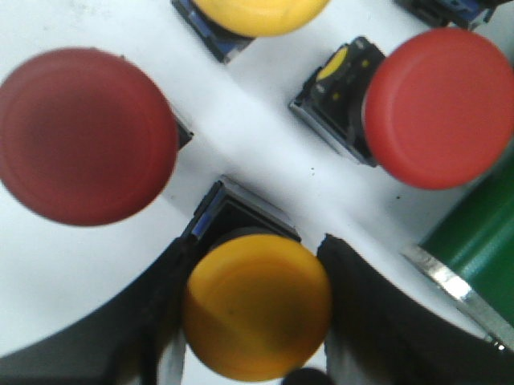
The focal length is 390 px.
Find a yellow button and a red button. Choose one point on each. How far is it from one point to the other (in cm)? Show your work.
Yellow button: at (258, 305), depth ~ 9.6 cm
Red button: at (85, 135), depth ~ 8.3 cm
Offset across the image ~ 5.4 cm
Depth offset = 9.6 - 8.3 = 1.3 cm
Total distance = sqrt(offset across the image**2 + depth offset**2) = sqrt(5.4**2 + 1.3**2) = 5.6 cm
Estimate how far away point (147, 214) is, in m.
0.164
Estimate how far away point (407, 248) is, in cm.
12.0
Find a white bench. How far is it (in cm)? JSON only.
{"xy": [241, 129], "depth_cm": 16.3}
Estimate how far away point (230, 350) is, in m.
0.095
